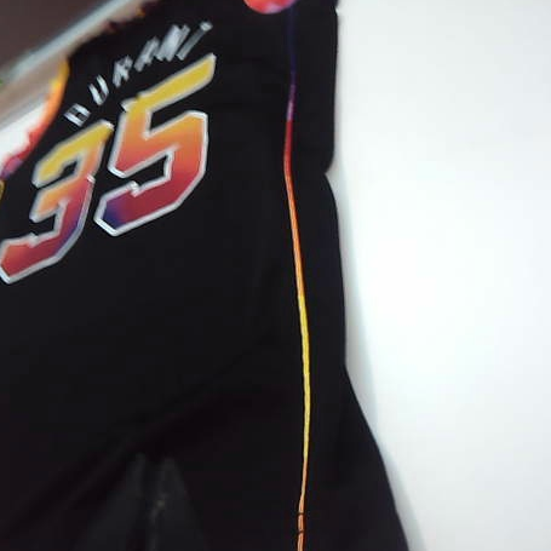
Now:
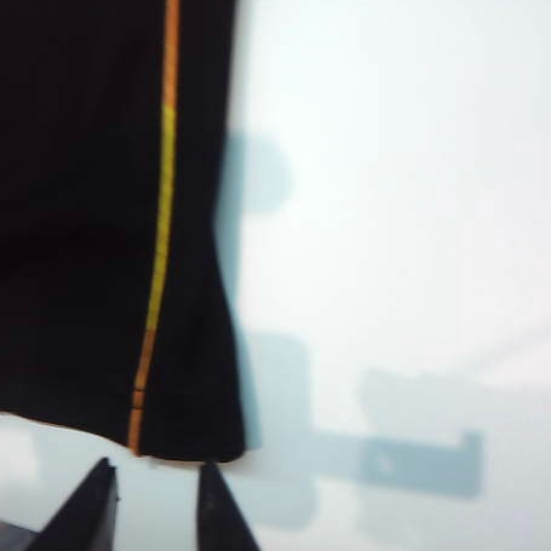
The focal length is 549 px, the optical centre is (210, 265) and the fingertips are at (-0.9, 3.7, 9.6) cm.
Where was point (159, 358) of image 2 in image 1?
[312, 481]
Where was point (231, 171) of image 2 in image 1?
[355, 330]
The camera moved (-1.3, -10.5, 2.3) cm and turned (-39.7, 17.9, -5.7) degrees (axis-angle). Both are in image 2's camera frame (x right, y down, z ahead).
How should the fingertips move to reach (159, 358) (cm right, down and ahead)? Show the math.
Match in image 1: (312, 481)
Lens distortion: small
With the camera's turn undone = (312, 481) rotated by (39.7, -17.9, 5.7) degrees = (130, 81)
Parallax in y = 81 - 358 = -277 px
Pixels from centre = 81 - 265 = -184 px
Depth = (focal length * move down - pixels from centre * move ahead) / parallax = (549 * (-10.5) - (-184) * 2.3) / (-277) = (-5764.5 - (-423.2)) / (-277) = -5341.3 / (-277) = 19.3 cm
Right of the camera = (x - centre x) * depth / focal length = (159 - 210) * 19.3 / 549 = -1.8 cm
Down from the camera = (y - centre y) * depth / focal length = (358 - 265) * 19.3 / 549 = 3.3 cm
Offset = (right, down, depth) - fingertips = (-1.8, 3.3, 19.3) - (-0.9, 3.7, 9.6) = (-0.9, -0.4, 9.7) cm
Between the fingers? no
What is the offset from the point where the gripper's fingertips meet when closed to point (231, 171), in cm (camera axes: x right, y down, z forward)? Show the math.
Match in image 1: (355, 330)
Lens distortion: small
With the camera's turn undone = (355, 330) rotated by (39.7, -17.9, 5.7) degrees = (196, -81)
Parallax in y = -81 - 171 = -252 px
Pixels from centre = -81 - 265 = -346 px
Depth = (focal length * move down - pixels from centre * move ahead) / parallax = (549 * (-10.5) - (-346) * 2.3) / (-252) = (-5764.5 - (-795.8)) / (-252) = -4968.7 / (-252) = 19.7 cm
Right of the camera = (x - centre x) * depth / focal length = (231 - 210) * 19.7 / 549 = 0.8 cm
Down from the camera = (y - centre y) * depth / focal length = (171 - 265) * 19.7 / 549 = -3.4 cm
Offset = (right, down, depth) - fingertips = (0.8, -3.4, 19.7) - (-0.9, 3.7, 9.6) = (1.7, -7.1, 10.1) cm
Between the fingers? no
